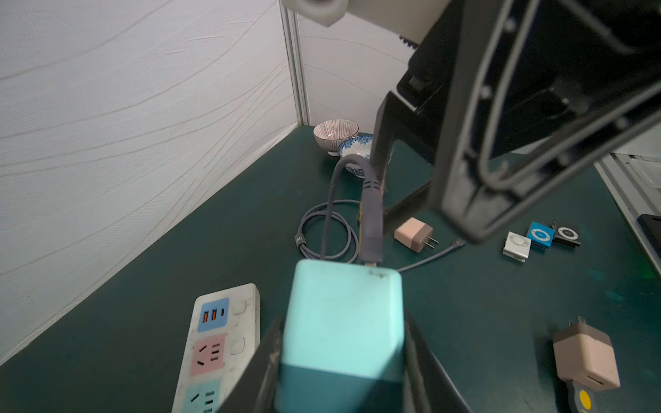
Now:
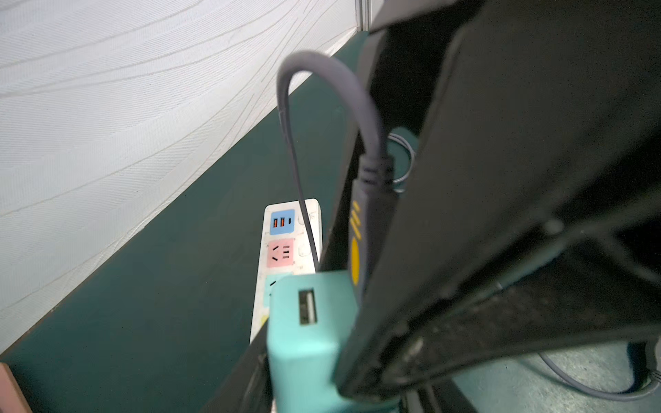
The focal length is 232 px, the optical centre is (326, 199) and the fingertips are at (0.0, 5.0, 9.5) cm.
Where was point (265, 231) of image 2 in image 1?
[193, 328]
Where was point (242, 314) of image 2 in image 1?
out of view
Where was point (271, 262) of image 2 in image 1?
[196, 368]
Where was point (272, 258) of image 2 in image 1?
[197, 363]
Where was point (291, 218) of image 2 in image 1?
[225, 308]
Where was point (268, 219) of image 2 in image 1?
[197, 313]
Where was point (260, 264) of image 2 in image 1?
[182, 374]
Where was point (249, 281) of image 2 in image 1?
[166, 399]
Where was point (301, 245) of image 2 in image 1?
[234, 341]
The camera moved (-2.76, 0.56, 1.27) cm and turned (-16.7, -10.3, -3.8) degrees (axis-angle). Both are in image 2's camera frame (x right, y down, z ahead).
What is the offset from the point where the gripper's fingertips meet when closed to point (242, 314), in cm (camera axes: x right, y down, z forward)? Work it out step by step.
Same point in image 1: out of view, so can't triangulate
Estimated depth ≈ 29.0 cm
Right of the camera ≈ -10.5 cm
Down from the camera ≈ 13.5 cm
From the fingertips = (right, down, depth) - fingertips = (-10.5, 13.5, 29.0) - (0.0, 5.0, 9.5) = (-10.5, 8.5, 19.5) cm
Would closing now pinch that exact spot? no
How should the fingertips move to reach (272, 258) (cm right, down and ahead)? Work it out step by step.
Same point in image 1: (197, 363)
Lens distortion: small
Without the rotation = (197, 363) rotated by (16.7, 10.3, 3.8) degrees = (253, 264)
Parallax in x = 253 - 272 = -19 px
Pixels from centre = 253 - 326 = -73 px
Depth = (focal length * move right - pixels from centre * move ahead) / parallax = (232 * (-2.76) - (-73) * 1.27) / (-19) = (-640.32 - (-92.71)) / (-19) = -547.61 / (-19) = 28.8 cm
Right of the camera ≈ -6.8 cm
Down from the camera ≈ 6.9 cm
From the fingertips = (right, down, depth) - fingertips = (-6.8, 6.9, 28.8) - (0.0, 5.0, 9.5) = (-6.8, 1.9, 19.3) cm
Would closing now pinch that exact spot? no
